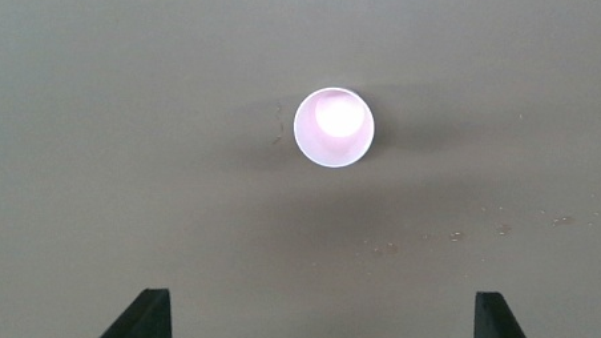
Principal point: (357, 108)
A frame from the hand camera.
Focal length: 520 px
(1) Estimate the offset from the camera to the pink cup in mm, expressed along x right, y down, z forward.
Solution: [-25, 15, 559]
